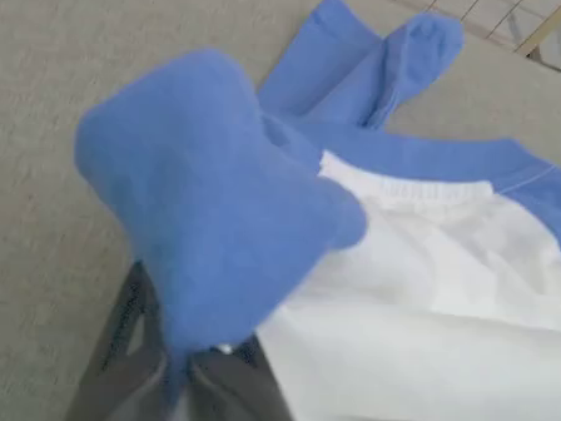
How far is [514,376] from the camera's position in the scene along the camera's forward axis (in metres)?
0.210

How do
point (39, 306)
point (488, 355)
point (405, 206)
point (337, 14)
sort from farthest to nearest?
point (337, 14) → point (405, 206) → point (488, 355) → point (39, 306)

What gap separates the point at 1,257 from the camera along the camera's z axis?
0.190 m

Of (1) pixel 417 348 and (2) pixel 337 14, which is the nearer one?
(1) pixel 417 348

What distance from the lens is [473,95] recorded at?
1.153 feet

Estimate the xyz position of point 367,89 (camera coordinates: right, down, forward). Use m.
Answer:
(0.038, -0.055, 0.292)

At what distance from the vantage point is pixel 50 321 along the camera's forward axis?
187 mm

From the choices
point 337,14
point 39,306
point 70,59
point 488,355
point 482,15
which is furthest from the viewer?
point 482,15

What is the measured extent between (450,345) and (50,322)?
126mm

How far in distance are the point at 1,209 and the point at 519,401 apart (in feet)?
0.597

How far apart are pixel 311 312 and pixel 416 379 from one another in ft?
0.133

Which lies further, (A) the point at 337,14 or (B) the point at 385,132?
(A) the point at 337,14

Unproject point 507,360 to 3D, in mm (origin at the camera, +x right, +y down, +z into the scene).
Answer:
(71, 48, 211)

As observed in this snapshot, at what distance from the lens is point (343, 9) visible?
1.069 ft

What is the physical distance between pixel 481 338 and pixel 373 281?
37 mm

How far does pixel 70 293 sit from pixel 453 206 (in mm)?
173

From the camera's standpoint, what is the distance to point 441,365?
0.197m

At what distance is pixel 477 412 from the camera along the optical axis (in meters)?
0.203

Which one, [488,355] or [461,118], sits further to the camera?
[461,118]

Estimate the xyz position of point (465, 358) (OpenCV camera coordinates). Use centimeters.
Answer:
(5.6, 4.6, 20.2)

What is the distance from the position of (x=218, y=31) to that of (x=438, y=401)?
0.190 meters

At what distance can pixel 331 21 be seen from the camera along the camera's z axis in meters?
0.317

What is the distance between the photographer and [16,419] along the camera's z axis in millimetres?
169
